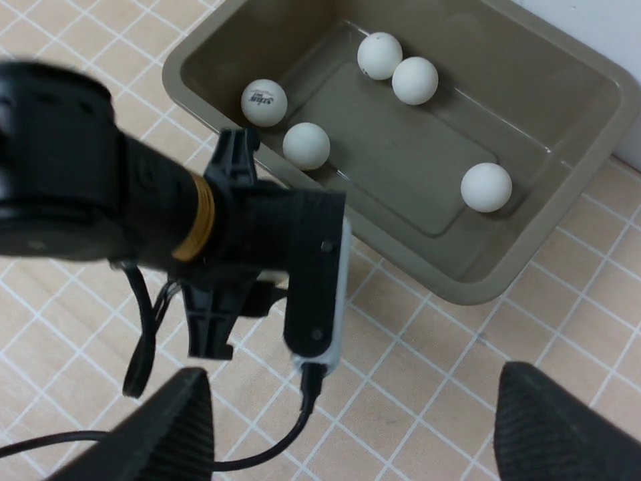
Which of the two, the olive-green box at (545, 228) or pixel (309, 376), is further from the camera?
My answer is the olive-green box at (545, 228).

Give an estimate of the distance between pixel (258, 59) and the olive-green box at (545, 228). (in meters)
The distance is about 0.285 meters.

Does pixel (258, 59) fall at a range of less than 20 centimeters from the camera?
No

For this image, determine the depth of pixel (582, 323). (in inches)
About 18.7 inches from the camera.

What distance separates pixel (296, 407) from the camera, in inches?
Roughly 18.0 inches from the viewpoint.

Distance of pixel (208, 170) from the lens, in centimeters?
Around 36.3 centimeters.

